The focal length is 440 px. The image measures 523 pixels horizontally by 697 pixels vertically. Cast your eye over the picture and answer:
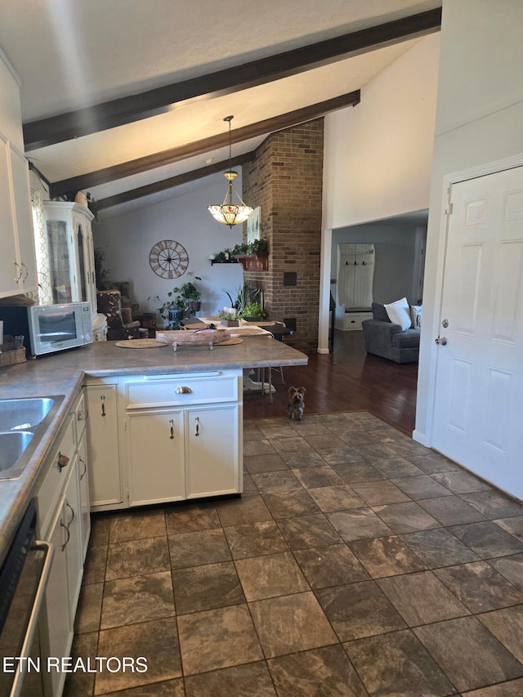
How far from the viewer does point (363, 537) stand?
2344 mm

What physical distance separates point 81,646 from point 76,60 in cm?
276

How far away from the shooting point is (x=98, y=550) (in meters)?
2.22

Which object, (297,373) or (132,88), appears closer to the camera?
(132,88)

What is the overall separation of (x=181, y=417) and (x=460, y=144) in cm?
262

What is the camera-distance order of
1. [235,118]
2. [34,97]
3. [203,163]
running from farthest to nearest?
[203,163] > [235,118] > [34,97]

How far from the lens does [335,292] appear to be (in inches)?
384

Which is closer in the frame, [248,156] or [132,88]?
[132,88]

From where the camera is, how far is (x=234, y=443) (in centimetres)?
256

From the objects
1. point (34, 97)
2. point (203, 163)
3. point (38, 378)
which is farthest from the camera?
point (203, 163)

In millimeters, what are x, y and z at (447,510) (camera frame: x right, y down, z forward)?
(1105, 962, 2623)

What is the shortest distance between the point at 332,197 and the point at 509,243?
14.4ft

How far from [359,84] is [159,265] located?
205 inches

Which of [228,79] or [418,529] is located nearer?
[418,529]

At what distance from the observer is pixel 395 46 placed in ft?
15.3

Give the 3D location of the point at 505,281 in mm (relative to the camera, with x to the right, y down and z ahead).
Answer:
(1525, -419, 2758)

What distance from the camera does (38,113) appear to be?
2891 millimetres

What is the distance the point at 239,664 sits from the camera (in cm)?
159

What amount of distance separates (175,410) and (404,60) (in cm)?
474

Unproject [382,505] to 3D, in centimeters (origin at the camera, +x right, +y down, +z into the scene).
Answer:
(73, 95, 267)

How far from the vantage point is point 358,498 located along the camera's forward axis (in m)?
2.74

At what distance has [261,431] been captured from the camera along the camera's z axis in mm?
3877

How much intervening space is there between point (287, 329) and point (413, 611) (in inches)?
139
